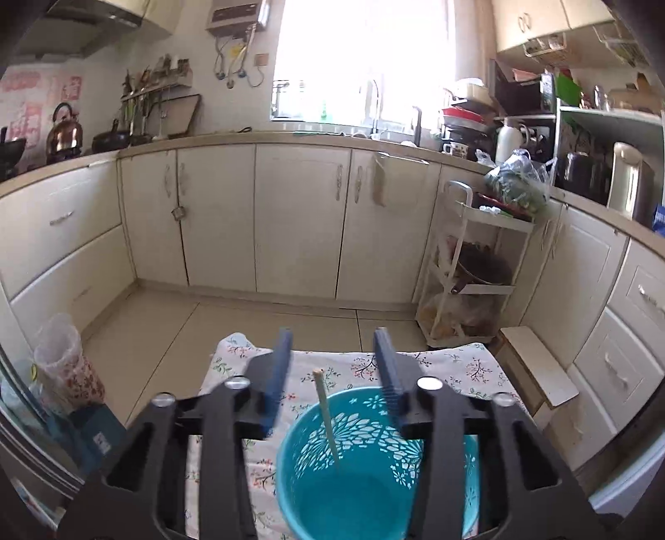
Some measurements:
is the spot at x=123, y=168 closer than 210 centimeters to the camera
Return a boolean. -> True
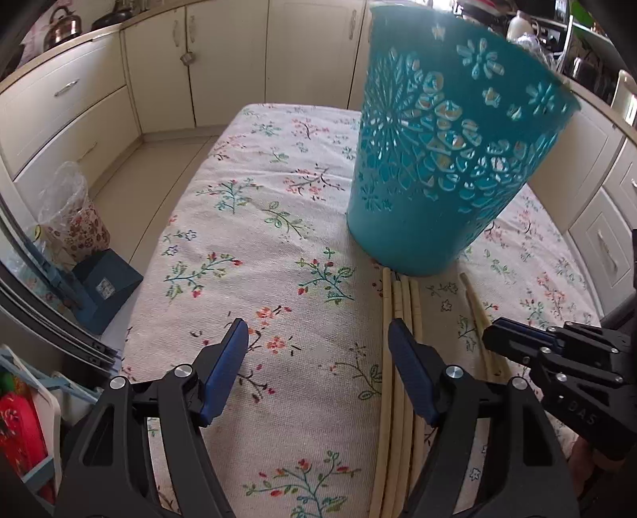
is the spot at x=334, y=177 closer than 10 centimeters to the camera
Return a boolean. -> False
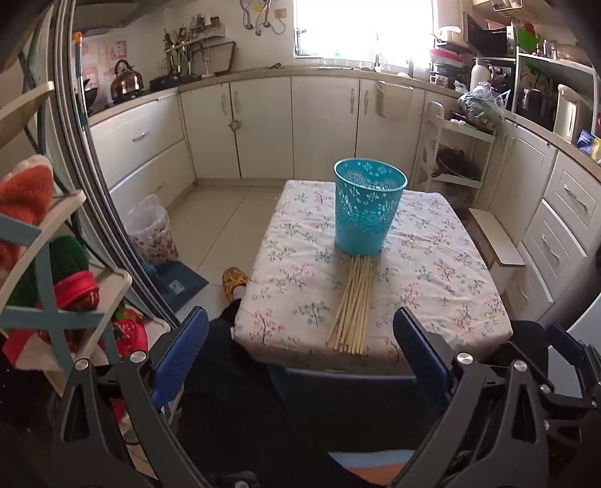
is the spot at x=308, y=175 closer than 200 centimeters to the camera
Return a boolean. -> True
